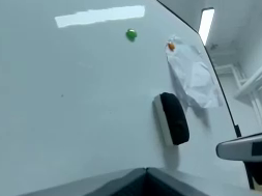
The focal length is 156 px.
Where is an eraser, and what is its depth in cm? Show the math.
Location: (173, 119)
Edges: (162, 93), (179, 145)
Size in pixels = sqrt((179 - 162)**2 + (145 - 93)**2) = 55 px
True size ~ 11.0 cm
Distance = focal length * true size / size in pixels = 156 * 11.0 / 55 = 31.2 cm
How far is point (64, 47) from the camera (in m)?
0.239
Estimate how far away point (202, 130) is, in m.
0.446
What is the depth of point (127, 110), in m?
0.281
